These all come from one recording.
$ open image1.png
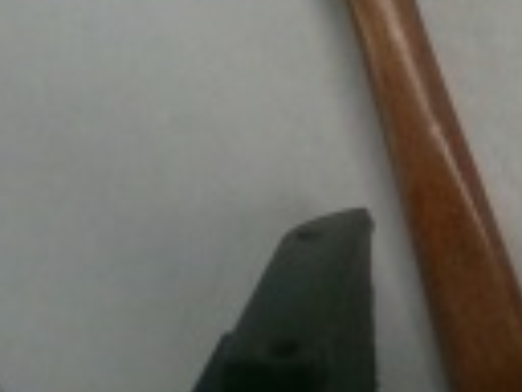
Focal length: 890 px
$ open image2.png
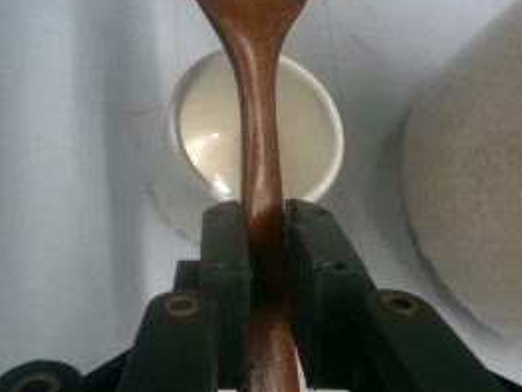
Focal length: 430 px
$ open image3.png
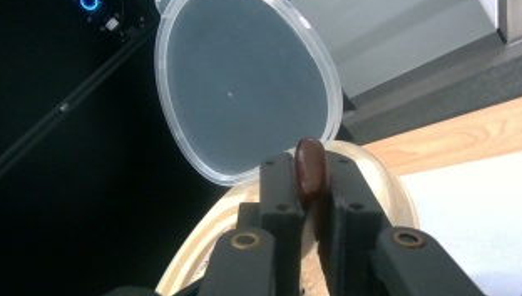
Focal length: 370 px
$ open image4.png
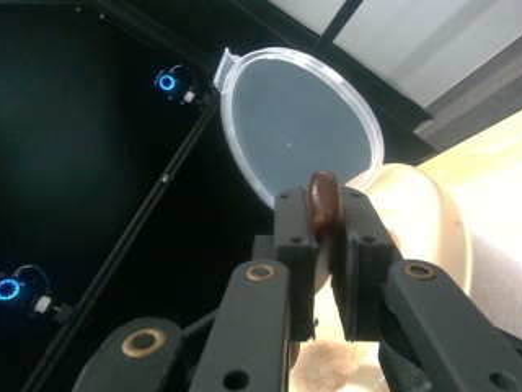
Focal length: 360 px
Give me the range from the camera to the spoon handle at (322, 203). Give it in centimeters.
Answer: 9.3 cm.
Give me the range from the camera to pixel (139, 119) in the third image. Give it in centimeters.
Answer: 133.0 cm.
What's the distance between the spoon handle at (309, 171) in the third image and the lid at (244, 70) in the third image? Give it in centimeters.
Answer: 14.5 cm.
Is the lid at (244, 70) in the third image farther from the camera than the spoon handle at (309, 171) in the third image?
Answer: Yes.
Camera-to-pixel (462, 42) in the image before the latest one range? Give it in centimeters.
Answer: 166.6 cm.
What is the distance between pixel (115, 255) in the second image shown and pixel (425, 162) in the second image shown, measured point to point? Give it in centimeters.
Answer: 14.8 cm.
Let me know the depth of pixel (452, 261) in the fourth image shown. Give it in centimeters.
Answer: 16.0 cm.
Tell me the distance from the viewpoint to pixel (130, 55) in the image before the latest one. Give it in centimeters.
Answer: 136.7 cm.
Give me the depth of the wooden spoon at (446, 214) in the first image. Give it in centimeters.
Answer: 11.3 cm.
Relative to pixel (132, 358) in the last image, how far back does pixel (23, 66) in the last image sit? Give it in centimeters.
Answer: 121.6 cm.
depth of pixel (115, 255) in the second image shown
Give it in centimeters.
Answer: 18.9 cm.
